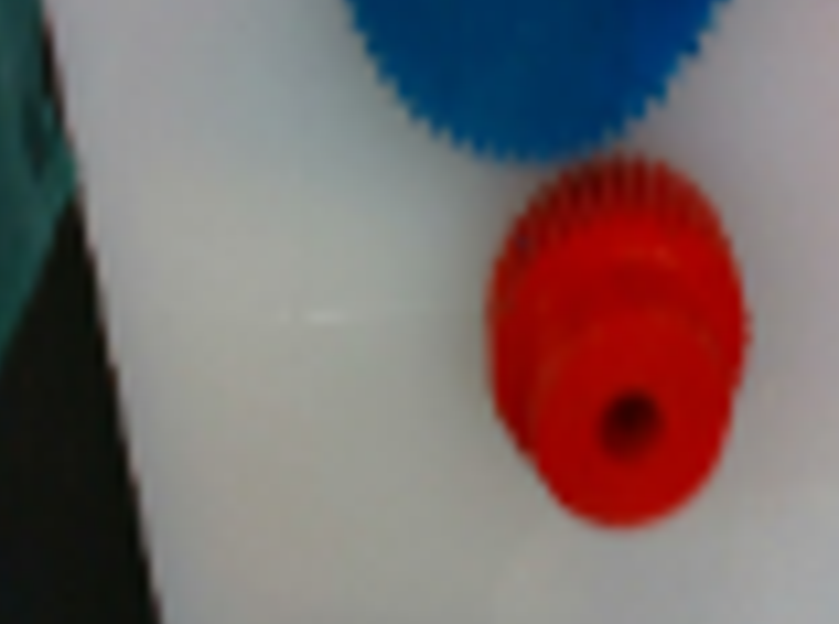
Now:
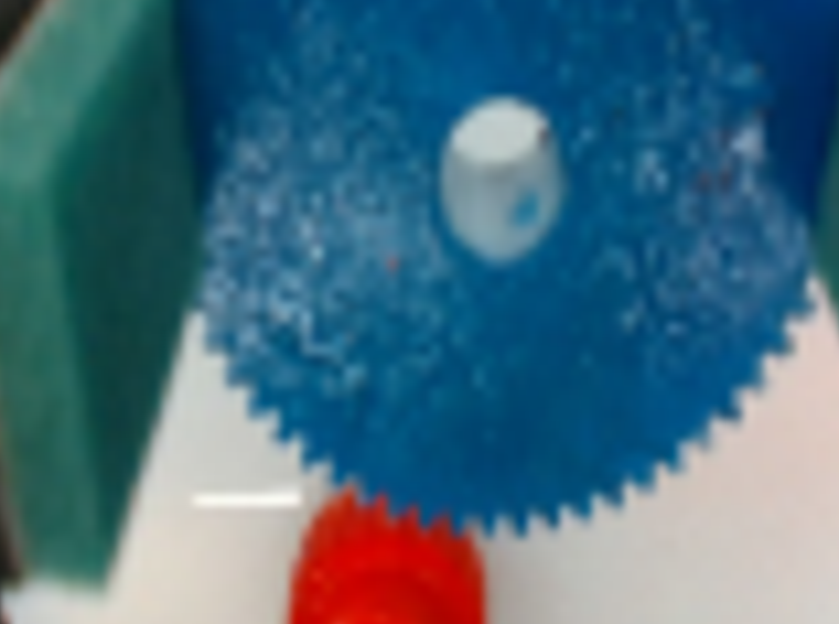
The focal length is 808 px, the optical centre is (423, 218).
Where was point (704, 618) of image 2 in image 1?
out of view
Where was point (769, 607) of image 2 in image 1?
out of view
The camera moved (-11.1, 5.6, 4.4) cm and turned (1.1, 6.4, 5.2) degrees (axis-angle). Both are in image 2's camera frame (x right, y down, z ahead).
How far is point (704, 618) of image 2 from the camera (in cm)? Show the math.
Same point in image 1: out of view, so can't triangulate
Depth by eye ~ 34.2 cm
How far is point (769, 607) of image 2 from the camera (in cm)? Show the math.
Same point in image 1: out of view, so can't triangulate
Depth by eye ~ 34.0 cm
